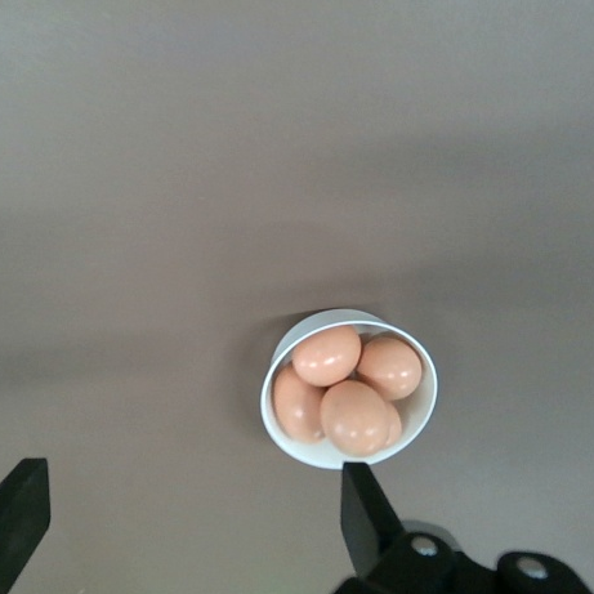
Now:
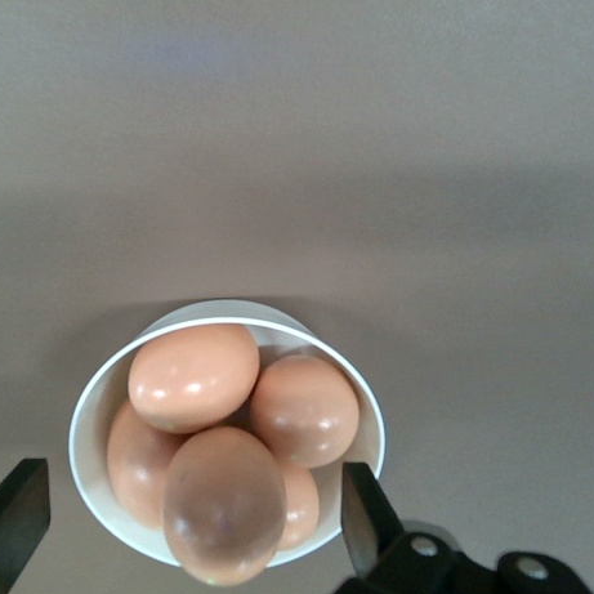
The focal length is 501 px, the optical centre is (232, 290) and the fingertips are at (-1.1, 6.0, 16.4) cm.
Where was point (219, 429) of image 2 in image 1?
[345, 382]
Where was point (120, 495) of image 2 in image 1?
[287, 428]
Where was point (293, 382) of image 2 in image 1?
[382, 353]
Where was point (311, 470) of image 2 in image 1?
[395, 403]
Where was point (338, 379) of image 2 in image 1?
[407, 349]
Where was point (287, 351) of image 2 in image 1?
[375, 335]
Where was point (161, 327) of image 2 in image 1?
[302, 335]
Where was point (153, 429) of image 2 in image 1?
[309, 386]
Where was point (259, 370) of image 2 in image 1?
[361, 347]
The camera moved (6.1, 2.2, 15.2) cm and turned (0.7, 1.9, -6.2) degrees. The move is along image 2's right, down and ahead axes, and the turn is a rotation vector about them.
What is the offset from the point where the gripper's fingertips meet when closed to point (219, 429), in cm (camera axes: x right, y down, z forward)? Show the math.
In image 1: (345, 382)
Lens distortion: small
Corrected for the turn = (345, 382) rotated by (-0.7, -1.9, 6.2) degrees = (317, 398)
Parallax in x = 317 - 219 = 98 px
Pixels from centre = 317 - 232 = 85 px
Depth = (focal length * move right - pixels from centre * move ahead) / parallax = (501 * 6.1 - 85 * 15.2) / 98 = (3056.1 - 1292) / 98 = 1764.1 / 98 = 18.0 cm
Right of the camera = (x - centre x) * depth / focal length = (219 - 232) * 18.0 / 501 = -0.5 cm
Down from the camera = (y - centre y) * depth / focal length = (429 - 290) * 18.0 / 501 = 5.0 cm
Offset = (right, down, depth) - fingertips = (-0.5, 5.0, 18.0) - (-1.1, 6.0, 16.4) = (0.6, -1.0, 1.6) cm
If I closed now, would that point be between the fingertips? no
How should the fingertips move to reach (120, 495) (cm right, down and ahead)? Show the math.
In image 1: (287, 428)
Lens distortion: small
Corrected for the turn = (287, 428) rotated by (-0.7, -1.9, 6.2) degrees = (255, 438)
Parallax in x = 255 - 120 = 135 px
Pixels from centre = 255 - 232 = 23 px
Depth = (focal length * move right - pixels from centre * move ahead) / parallax = (501 * 6.1 - 23 * 15.2) / 135 = (3056.1 - 349.6) / 135 = 2706.5 / 135 = 20.0 cm
Right of the camera = (x - centre x) * depth / focal length = (120 - 232) * 20.0 / 501 = -4.5 cm
Down from the camera = (y - centre y) * depth / focal length = (495 - 290) * 20.0 / 501 = 8.2 cm
Offset = (right, down, depth) - fingertips = (-4.5, 8.2, 20.0) - (-1.1, 6.0, 16.4) = (-3.4, 2.2, 3.6) cm
If I closed now, would that point be between the fingertips? no
